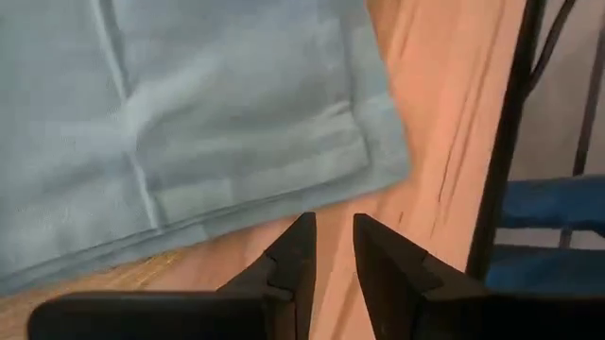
Question: How much should the hand move in the plane normal to the approach direction to point right at the cloth at <200, 122> (cm)? Roughly is fine. Don't use digits.
Answer: Left by six centimetres, up by three centimetres.

Question: In the direction the gripper is pointing, how far off is the cloth at <200, 122> (cm)? Roughly is fine. Don't use digits.
Answer: Five centimetres.

